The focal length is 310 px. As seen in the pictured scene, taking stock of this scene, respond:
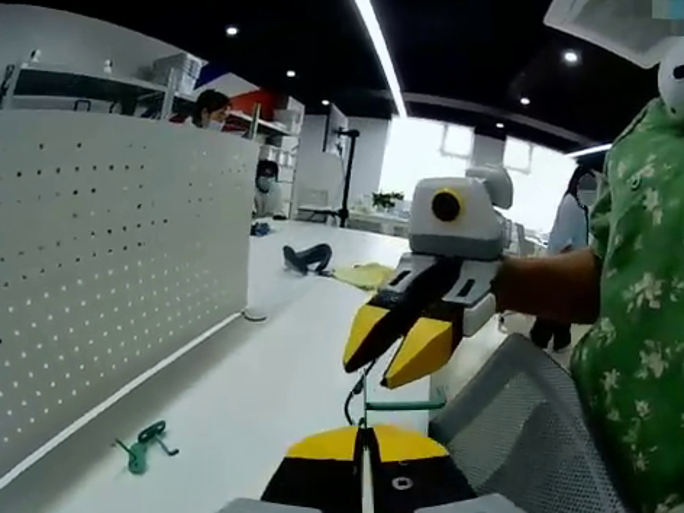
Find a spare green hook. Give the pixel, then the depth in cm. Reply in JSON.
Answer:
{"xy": [139, 445], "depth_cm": 24.7}

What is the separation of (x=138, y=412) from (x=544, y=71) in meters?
4.275

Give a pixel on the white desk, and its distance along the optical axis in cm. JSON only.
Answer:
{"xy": [280, 363], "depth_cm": 49.1}

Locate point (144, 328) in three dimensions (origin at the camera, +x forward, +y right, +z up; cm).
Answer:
(37.4, -29.3, -9.8)

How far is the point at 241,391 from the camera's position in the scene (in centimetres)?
39.8

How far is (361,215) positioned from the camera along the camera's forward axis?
11.072 ft

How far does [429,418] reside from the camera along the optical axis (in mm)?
389

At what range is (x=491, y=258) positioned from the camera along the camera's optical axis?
0.215 meters

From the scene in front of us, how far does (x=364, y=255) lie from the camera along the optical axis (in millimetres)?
1361

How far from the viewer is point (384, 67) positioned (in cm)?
306.2

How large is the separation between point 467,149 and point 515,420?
563.5 cm

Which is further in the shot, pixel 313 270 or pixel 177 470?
pixel 313 270

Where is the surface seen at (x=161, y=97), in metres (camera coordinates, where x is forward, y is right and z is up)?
(2.228, -1.700, 1.517)

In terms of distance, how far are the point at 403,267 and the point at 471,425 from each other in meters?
0.237

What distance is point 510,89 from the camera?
3.349 meters

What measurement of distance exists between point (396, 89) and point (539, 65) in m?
1.969

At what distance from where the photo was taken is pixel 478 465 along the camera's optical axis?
258mm

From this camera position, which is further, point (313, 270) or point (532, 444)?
point (313, 270)

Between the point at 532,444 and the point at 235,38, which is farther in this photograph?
the point at 235,38
